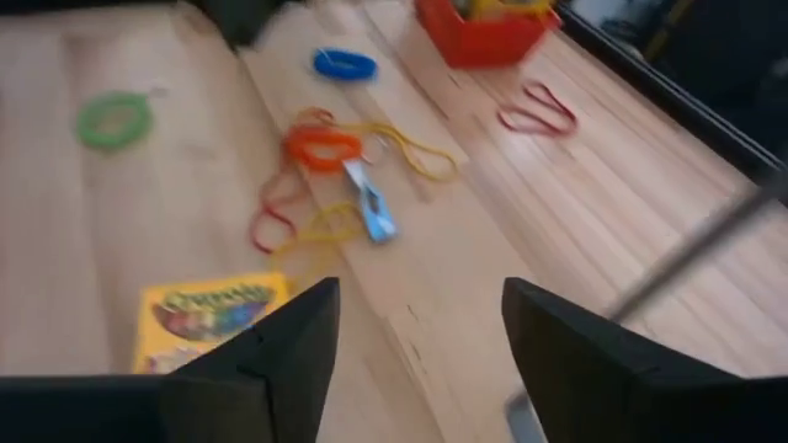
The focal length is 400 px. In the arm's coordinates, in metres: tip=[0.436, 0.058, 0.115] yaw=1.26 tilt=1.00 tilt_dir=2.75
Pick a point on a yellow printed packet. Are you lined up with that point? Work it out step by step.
Yellow printed packet: at (211, 313)
Going straight down, the gripper lands at: (380, 402)
Gap right in the image ≈ -0.089 m
Gap up in the image ≈ 0.033 m
Image right, in the arm's axes = (cos(yaw), sin(yaw)) = (cos(1.26), sin(1.26)) = (0.306, 0.952)
Image up, in the arm's axes = (-sin(yaw), cos(yaw)) = (-0.952, 0.306)
Move = gap right × image right + gap up × image up = -0.089 × (0.306, 0.952) + 0.033 × (-0.952, 0.306) = (-0.059, -0.075) m
Goal = tip + move = (0.436, 0.058) + (-0.059, -0.075) = (0.377, -0.017) m
Distance to move = √((-0.059)² + (-0.075)²) = 0.095 m
Lined up (within 0.02 m)? 0.095 ≥ 0.02, so no
